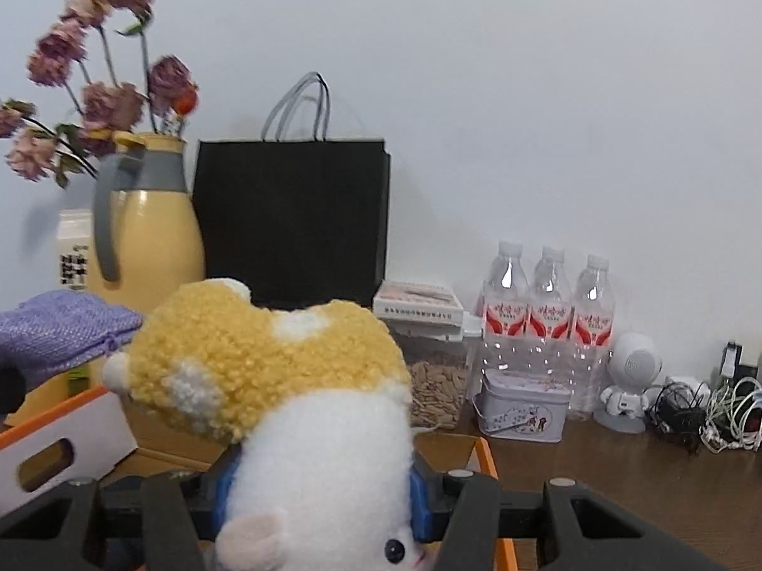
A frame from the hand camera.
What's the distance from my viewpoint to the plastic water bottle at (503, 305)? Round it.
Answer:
Looks like 22 inches.
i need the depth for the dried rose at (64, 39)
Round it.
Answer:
About 16 inches.
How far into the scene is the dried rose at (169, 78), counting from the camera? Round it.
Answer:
The dried rose at (169, 78) sits about 18 inches away.
